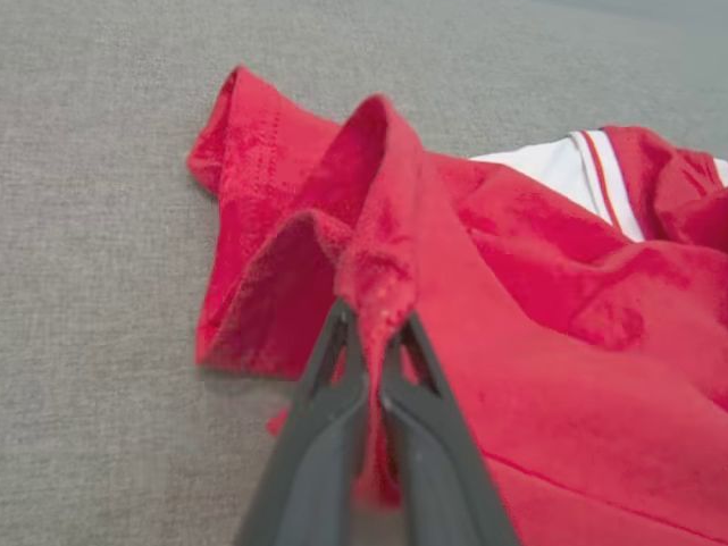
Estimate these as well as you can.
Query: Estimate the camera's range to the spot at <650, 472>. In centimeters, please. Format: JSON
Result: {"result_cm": 14.4}
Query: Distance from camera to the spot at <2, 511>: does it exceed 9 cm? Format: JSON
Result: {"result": true}
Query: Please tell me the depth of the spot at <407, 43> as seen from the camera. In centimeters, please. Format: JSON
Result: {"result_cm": 30.9}
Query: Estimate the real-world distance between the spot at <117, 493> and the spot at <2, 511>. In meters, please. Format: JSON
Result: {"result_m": 0.029}
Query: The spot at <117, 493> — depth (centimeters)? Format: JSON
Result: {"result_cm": 16.0}
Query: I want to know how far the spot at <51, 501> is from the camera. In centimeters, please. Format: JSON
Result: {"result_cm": 15.5}
